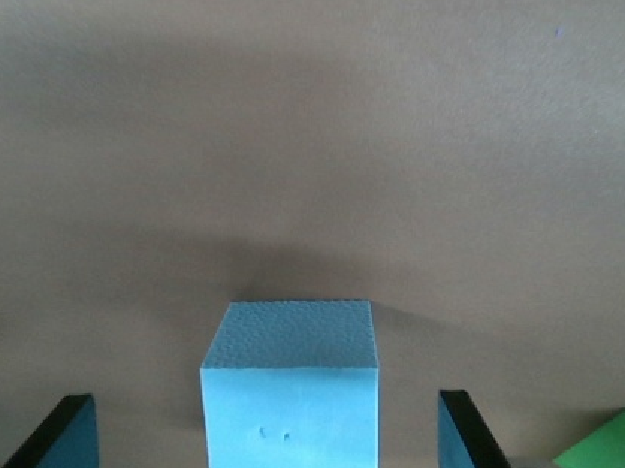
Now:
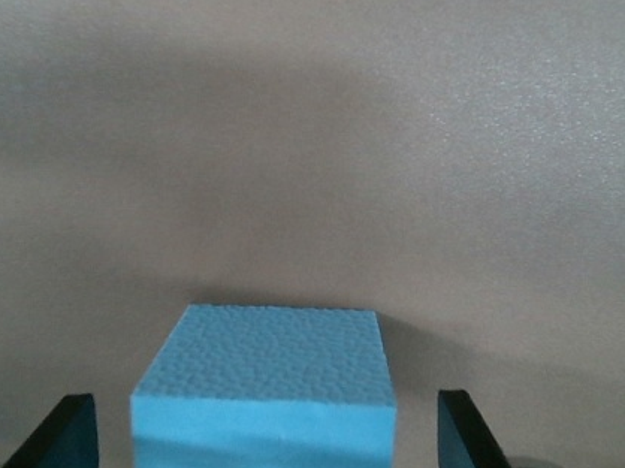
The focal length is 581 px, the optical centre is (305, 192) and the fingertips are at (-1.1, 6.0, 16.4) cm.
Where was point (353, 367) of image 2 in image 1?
[351, 342]
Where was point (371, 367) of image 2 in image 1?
[363, 341]
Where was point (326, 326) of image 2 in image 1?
[332, 314]
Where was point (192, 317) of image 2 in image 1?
[234, 312]
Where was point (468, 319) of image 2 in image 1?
[441, 300]
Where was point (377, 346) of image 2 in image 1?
[369, 326]
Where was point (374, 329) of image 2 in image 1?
[368, 314]
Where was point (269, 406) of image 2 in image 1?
[293, 371]
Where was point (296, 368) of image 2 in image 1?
[311, 345]
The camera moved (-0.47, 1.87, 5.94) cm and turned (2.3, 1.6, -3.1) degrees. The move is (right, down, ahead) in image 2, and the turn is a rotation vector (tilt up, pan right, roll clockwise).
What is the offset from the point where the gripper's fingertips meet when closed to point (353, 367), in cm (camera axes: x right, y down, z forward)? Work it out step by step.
Same point in image 1: (351, 342)
Lens distortion: small
Without the rotation = (351, 342) rotated by (-2.3, -1.6, 3.1) degrees = (326, 369)
Disparity in x = 326 − 353 = -27 px
Pixels from centre = 326 − 305 = 21 px
Depth = (focal length × move right − pixels from centre × move ahead) / disparity = (581 × (-0.47) − 21 × 5.94) / (-27) = (-273.07 − 124.74) / (-27) = -397.81 / (-27) = 14.7 cm
Right of the camera = (x − centre x) × depth / focal length = (353 − 305) × 14.7 / 581 = 1.2 cm
Down from the camera = (y − centre y) × depth / focal length = (367 − 192) × 14.7 / 581 = 4.4 cm
From the fingertips = (right, down, depth) − fingertips = (1.2, 4.4, 14.7) − (-1.1, 6.0, 16.4) = (2.3, -1.6, -1.7) cm
Between the fingers? maybe
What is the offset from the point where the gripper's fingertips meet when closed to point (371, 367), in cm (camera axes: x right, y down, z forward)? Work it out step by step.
Same point in image 1: (363, 341)
Lens distortion: small
Without the rotation = (363, 341) rotated by (-2.3, -1.6, 3.1) degrees = (338, 368)
Disparity in x = 338 − 371 = -33 px
Pixels from centre = 338 − 305 = 33 px
Depth = (focal length × move right − pixels from centre × move ahead) / disparity = (581 × (-0.47) − 33 × 5.94) / (-33) = (-273.07 − 196.02) / (-33) = -469.09 / (-33) = 14.2 cm
Right of the camera = (x − centre x) × depth / focal length = (371 − 305) × 14.2 / 581 = 1.6 cm
Down from the camera = (y − centre y) × depth / focal length = (367 − 192) × 14.2 / 581 = 4.3 cm
From the fingertips = (right, down, depth) − fingertips = (1.6, 4.3, 14.2) − (-1.1, 6.0, 16.4) = (2.7, -1.7, -2.2) cm
Between the fingers? no
